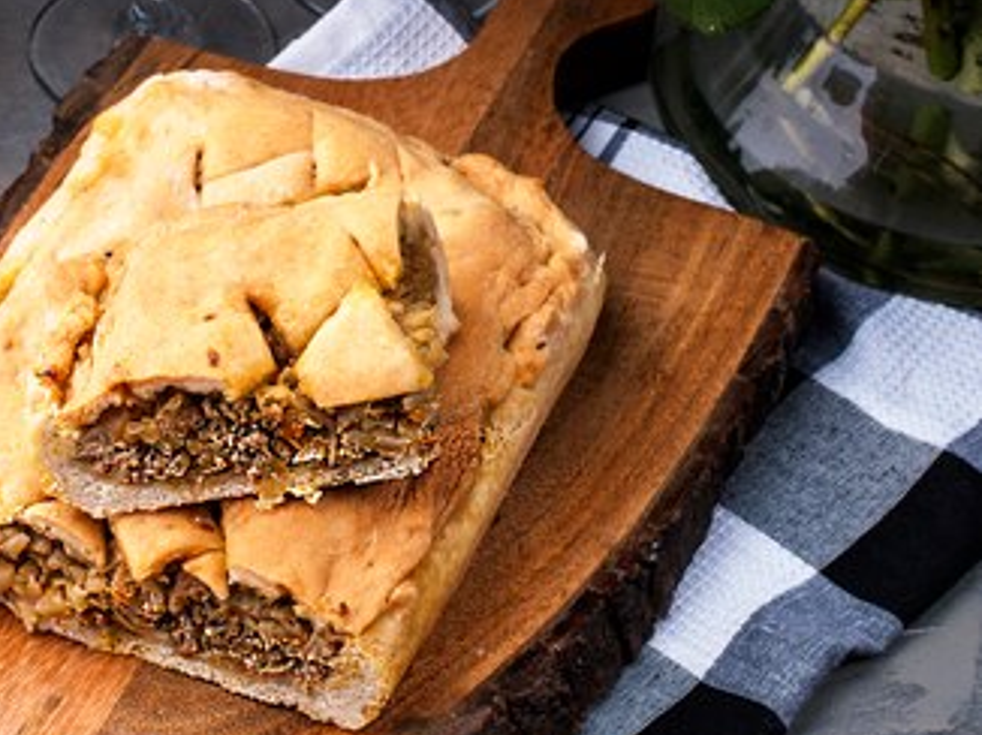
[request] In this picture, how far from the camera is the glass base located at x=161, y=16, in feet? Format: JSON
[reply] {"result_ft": 4.7}
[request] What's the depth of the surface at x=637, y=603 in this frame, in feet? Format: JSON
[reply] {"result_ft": 3.9}
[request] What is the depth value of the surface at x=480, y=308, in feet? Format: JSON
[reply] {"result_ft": 4.0}
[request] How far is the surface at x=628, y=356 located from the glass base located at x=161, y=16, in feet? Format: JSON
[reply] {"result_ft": 0.8}
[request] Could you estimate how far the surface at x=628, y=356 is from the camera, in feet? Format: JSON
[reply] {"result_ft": 4.2}
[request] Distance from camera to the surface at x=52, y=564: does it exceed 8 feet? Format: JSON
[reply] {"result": false}
